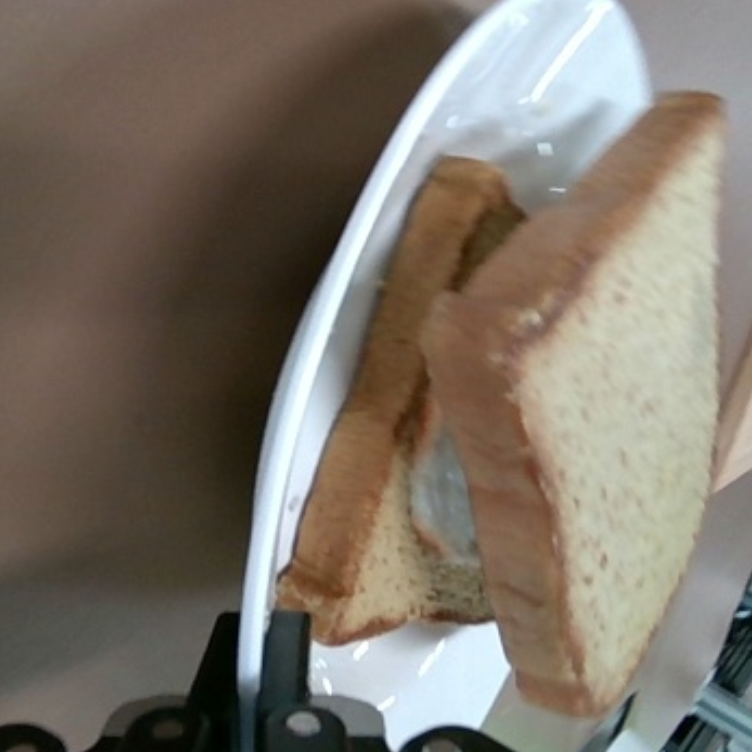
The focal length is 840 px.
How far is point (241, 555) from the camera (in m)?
0.214
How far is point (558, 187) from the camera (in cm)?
21.7
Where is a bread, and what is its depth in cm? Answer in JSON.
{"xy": [571, 356], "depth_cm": 15.7}
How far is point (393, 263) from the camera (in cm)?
19.1
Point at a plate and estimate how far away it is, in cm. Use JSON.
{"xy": [542, 83], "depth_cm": 19.9}
